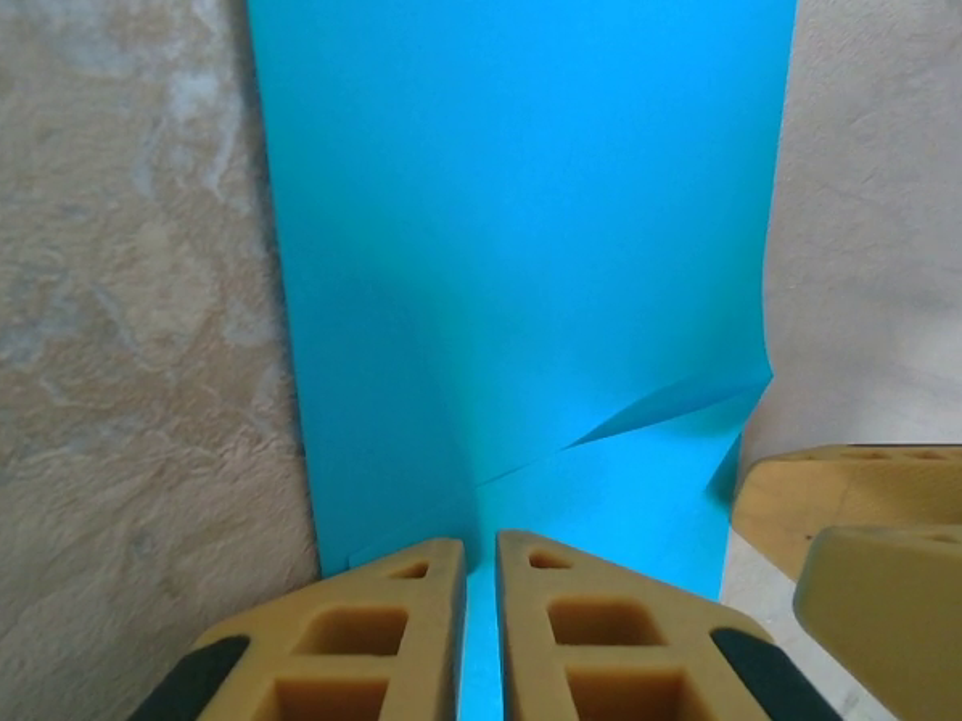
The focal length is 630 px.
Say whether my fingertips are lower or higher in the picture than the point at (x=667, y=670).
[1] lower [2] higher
2
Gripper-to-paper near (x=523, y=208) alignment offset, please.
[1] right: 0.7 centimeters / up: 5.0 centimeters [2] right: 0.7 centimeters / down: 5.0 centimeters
1
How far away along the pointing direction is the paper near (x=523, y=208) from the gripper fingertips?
1.4 centimeters
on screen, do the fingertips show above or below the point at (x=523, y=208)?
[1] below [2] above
1
